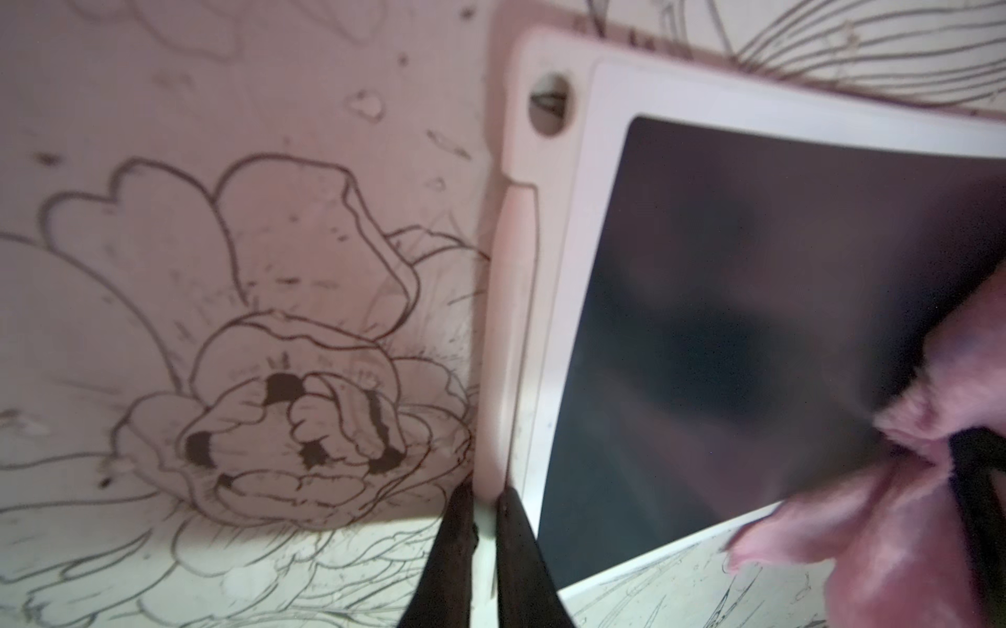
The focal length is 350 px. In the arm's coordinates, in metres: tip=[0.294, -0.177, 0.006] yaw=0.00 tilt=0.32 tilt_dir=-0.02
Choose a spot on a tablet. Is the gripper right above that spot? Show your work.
Tablet: pixel (770, 225)
Spot straight below the gripper: (486, 506)
Gap right in the picture: about 0.068 m
Gap up in the picture: about 0.066 m
Picture right, in the arm's axes = (cos(yaw), sin(yaw)) = (cos(0.00), sin(0.00)) = (1.000, 0.000)
Picture up, in the arm's axes = (-sin(yaw), cos(yaw)) = (0.000, 1.000)
Move = gap right * picture right + gap up * picture up = 0.068 * (1.000, 0.000) + 0.066 * (0.000, 1.000) = (0.068, 0.066) m
Target = tip + move = (0.294, -0.177) + (0.068, 0.066) = (0.362, -0.111) m
Distance to move = sqrt(0.068^2 + 0.066^2) = 0.095 m
Lined up (within 0.02 m)? 0.095 >= 0.02, so no
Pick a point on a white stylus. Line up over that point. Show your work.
White stylus: pixel (515, 240)
Spot straight below the gripper: (486, 506)
Gap right in the picture: about 0.005 m
Gap up in the picture: about 0.069 m
Picture right, in the arm's axes = (cos(yaw), sin(yaw)) = (cos(0.00), sin(0.00)) = (1.000, 0.000)
Picture up, in the arm's axes = (-sin(yaw), cos(yaw)) = (0.000, 1.000)
Move = gap right * picture right + gap up * picture up = 0.005 * (1.000, 0.000) + 0.069 * (0.000, 1.000) = (0.005, 0.069) m
Target = tip + move = (0.294, -0.177) + (0.005, 0.069) = (0.299, -0.108) m
Distance to move = sqrt(0.005^2 + 0.069^2) = 0.069 m
Already lined up (within 0.02 m)? 0.069 >= 0.02, so no
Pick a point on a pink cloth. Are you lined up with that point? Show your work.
Pink cloth: pixel (882, 522)
Spot straight below the gripper: (486, 506)
Gap right in the picture: about 0.172 m
Gap up in the picture: about -0.060 m
Picture right, in the arm's axes = (cos(yaw), sin(yaw)) = (cos(0.00), sin(0.00)) = (1.000, 0.000)
Picture up, in the arm's axes = (-sin(yaw), cos(yaw)) = (0.000, 1.000)
Move = gap right * picture right + gap up * picture up = 0.172 * (1.000, 0.000) + (-0.060) * (0.000, 1.000) = (0.172, -0.060) m
Target = tip + move = (0.294, -0.177) + (0.172, -0.060) = (0.466, -0.237) m
Distance to move = sqrt(0.172^2 + (-0.060)^2) = 0.182 m
Lined up (within 0.02 m)? 0.182 >= 0.02, so no
